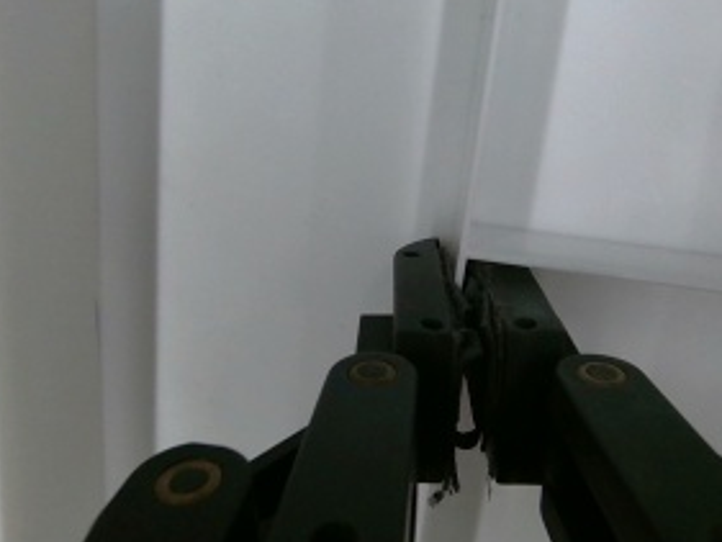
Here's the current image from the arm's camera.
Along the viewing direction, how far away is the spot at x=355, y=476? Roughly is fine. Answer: 6cm.
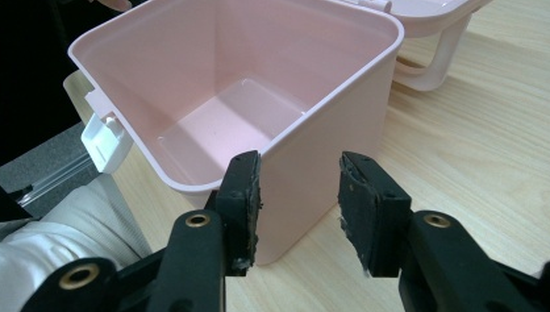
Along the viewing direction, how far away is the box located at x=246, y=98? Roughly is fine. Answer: 34cm.
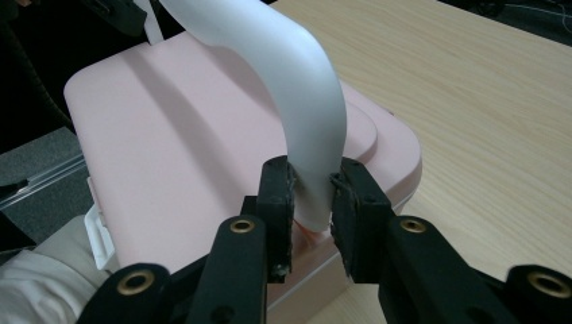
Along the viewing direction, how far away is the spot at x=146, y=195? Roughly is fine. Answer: 15cm.
